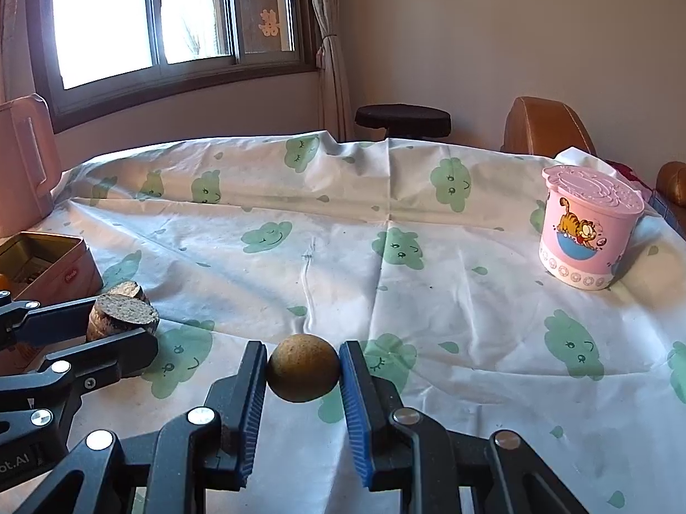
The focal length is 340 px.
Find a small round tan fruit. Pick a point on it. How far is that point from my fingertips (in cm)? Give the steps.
Where the fingertips would meet: at (302, 356), depth ≈ 12.9 cm
Small round tan fruit: at (303, 367), depth ≈ 10.7 cm
Ahead = object depth − fingertip depth = 10.7 − 12.9 = -2.2 cm
Right of the fingertips ≈ 0.0 cm
Down from the fingertips ≈ -0.2 cm
Straight-line distance = √(ahead² + right² + down²) = √((-2.2)² + 0.0² + (-0.2)²) = 2.2 cm
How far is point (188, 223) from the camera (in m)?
0.363
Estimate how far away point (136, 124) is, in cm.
123.5
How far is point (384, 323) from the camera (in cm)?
20.7
